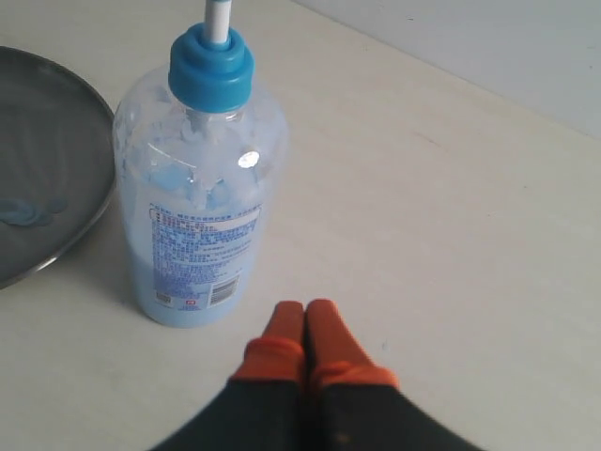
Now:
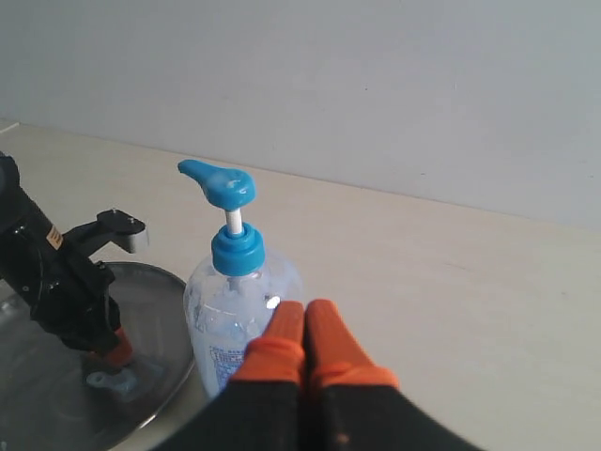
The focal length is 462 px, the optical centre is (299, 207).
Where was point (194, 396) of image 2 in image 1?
[109, 240]
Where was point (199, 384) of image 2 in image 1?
[115, 227]
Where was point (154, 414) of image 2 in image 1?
[54, 257]
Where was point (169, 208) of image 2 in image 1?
out of view
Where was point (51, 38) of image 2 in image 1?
out of view
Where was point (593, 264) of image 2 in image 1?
[557, 160]
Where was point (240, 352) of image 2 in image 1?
[195, 219]
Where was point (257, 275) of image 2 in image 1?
[235, 117]
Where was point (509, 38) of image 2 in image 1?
out of view
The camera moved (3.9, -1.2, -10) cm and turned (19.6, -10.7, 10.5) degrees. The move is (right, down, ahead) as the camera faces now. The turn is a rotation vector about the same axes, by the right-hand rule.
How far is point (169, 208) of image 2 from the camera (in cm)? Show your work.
Same point in image 1: out of view, so can't triangulate
Estimated depth ≈ 72.3 cm
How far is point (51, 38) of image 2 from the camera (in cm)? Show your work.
Same point in image 1: out of view, so can't triangulate
Estimated depth ≈ 83.4 cm
